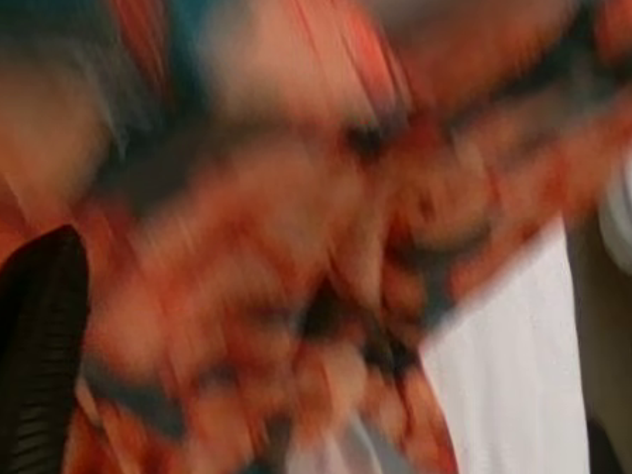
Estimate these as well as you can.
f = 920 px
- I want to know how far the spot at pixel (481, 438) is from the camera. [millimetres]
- ~703 millimetres
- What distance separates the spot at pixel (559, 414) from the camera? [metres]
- ~0.753 metres
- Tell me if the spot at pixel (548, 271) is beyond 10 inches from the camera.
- Yes
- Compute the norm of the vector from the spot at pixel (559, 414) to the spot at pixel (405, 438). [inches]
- ~7.0 inches
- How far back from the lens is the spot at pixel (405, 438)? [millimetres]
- ~639 millimetres
